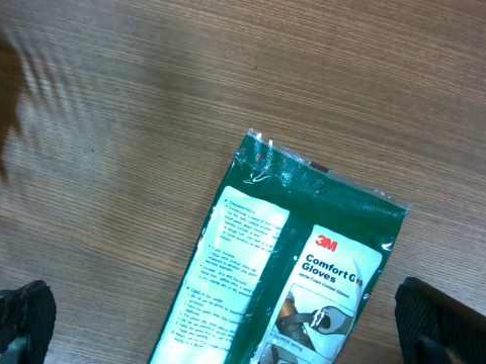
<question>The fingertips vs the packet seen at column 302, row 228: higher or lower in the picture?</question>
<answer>The fingertips are lower in the picture.</answer>
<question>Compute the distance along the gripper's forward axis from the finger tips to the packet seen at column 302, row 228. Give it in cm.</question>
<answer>About 13.1 centimeters, forward only.</answer>
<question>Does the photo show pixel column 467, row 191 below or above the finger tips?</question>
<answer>Pixel column 467, row 191 appears above the finger tips in the photo.</answer>
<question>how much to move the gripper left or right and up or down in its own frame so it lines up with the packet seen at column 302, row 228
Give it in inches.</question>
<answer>It's 2.2 inches right and 2.5 inches down.</answer>
